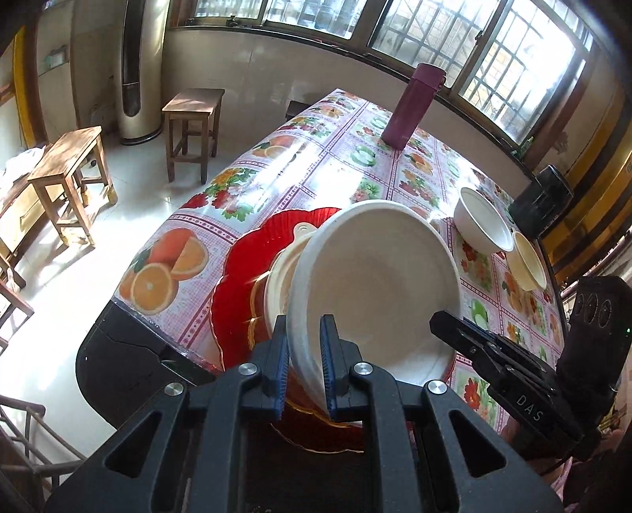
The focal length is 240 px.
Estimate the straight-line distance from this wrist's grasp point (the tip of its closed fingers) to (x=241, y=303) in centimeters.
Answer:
4.6

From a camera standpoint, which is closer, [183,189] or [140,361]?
[140,361]

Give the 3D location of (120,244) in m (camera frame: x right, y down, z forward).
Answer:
(-0.892, -0.072, 0.943)

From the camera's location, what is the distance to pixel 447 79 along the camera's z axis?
1.006 m

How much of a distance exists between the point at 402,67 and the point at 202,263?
1534 millimetres

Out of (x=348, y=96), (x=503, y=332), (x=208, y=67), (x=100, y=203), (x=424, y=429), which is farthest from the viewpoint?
(x=208, y=67)

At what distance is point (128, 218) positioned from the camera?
102.7cm

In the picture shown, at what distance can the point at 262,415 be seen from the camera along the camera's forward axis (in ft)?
0.202

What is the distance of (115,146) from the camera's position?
1277 millimetres

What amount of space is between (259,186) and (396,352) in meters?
0.225

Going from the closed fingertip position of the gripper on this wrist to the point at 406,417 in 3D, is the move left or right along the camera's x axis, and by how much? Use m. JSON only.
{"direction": "right", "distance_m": 0.033}

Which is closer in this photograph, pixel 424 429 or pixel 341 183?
pixel 424 429

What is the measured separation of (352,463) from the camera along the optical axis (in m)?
0.142

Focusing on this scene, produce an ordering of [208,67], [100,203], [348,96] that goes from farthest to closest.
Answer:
[208,67] → [100,203] → [348,96]

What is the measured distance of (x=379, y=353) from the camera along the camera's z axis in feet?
0.512

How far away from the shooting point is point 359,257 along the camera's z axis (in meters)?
0.157

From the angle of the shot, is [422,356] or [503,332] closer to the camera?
[422,356]

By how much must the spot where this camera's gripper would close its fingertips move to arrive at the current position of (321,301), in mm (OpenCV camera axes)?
(11, -9, 17)

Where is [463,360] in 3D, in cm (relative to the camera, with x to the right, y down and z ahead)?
(18.8, 11.9, 22.2)

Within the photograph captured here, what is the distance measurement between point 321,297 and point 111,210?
141.3 cm

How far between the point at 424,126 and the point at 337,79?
57.5 centimetres

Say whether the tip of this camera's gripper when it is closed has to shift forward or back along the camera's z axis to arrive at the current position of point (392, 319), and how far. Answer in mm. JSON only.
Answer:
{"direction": "forward", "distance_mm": 35}

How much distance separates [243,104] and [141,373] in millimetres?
1736

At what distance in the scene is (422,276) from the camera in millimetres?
164

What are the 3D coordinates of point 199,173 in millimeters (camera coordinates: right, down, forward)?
(-629, -513, 1312)

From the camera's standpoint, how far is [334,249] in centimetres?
14.4

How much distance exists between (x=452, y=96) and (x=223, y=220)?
1537 millimetres
